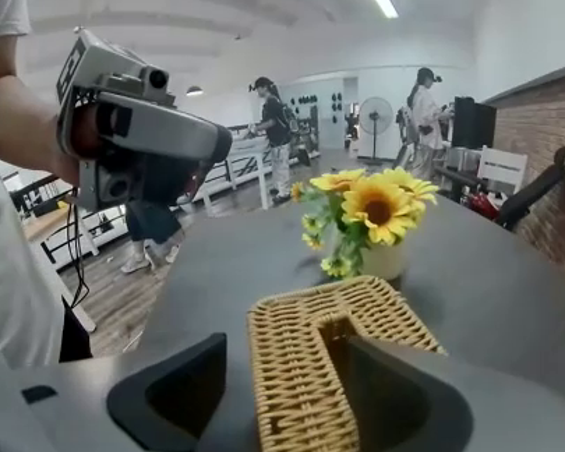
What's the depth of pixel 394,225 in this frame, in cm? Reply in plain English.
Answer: Seen from the camera, pixel 394,225 lies at a depth of 23.3 cm.
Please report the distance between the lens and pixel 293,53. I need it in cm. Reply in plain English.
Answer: In this image, the depth of pixel 293,53 is roughly 397.8 cm.
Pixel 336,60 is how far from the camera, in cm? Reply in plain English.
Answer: From where the picture was taken, pixel 336,60 is about 386.2 cm away.
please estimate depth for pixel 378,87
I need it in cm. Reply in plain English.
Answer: The estimated depth of pixel 378,87 from the camera is 378.9 cm.
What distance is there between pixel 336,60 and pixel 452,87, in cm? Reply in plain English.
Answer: The segment joining pixel 336,60 and pixel 452,87 has a length of 244.4 cm.
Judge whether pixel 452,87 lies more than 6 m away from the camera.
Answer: No.
